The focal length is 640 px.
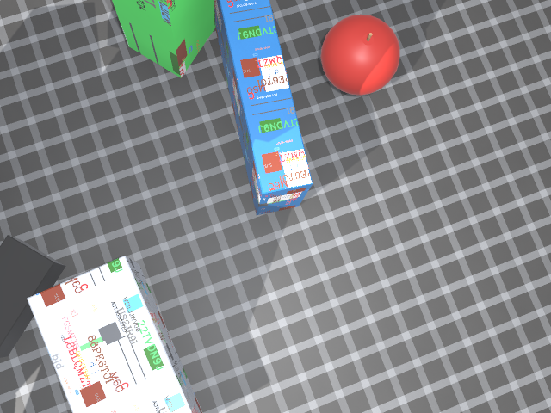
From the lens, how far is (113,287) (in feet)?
1.493

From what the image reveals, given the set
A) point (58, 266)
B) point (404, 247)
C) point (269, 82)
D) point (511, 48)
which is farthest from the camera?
point (511, 48)

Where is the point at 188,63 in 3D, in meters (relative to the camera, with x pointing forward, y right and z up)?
(0.563, -0.076, 0.125)

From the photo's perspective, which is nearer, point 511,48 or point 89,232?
point 89,232

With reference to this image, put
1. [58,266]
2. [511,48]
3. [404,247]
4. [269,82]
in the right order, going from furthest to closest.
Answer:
[511,48], [404,247], [58,266], [269,82]

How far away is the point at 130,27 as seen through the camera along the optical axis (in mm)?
520

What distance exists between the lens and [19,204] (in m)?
0.538

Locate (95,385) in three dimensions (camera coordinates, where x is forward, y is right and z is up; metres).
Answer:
(0.443, -0.124, -0.123)

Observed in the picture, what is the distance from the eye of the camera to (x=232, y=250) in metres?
0.544

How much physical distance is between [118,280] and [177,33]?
0.191m

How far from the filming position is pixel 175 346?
0.527 meters

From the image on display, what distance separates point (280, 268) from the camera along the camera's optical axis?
545mm

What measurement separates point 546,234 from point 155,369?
35.5 cm

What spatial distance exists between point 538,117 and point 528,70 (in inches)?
1.80

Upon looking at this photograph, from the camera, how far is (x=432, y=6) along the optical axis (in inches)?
23.53

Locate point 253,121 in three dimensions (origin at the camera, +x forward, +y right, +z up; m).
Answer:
(0.465, -0.016, 0.061)

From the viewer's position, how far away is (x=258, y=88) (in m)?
0.470

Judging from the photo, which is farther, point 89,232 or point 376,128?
point 376,128

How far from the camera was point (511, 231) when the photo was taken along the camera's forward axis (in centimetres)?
56.5

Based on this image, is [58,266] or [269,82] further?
[58,266]

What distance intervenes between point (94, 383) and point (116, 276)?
7.4 cm

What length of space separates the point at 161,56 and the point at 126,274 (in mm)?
195

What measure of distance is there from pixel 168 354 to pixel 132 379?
0.030 m
